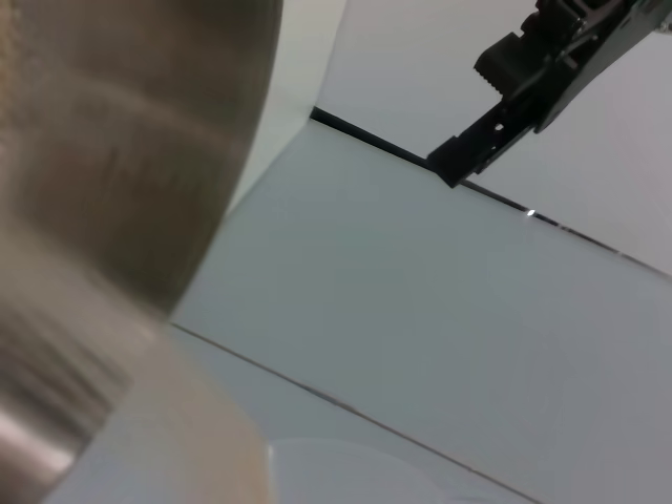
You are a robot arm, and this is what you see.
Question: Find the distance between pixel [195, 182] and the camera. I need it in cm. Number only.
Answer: 26.8

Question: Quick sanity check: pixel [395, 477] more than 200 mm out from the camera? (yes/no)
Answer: Yes

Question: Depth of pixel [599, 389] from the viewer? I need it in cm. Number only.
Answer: 63.8

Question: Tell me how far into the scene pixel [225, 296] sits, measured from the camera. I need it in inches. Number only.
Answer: 23.2

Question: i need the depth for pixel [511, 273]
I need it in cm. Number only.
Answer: 73.2

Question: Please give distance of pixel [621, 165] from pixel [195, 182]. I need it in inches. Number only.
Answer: 24.6

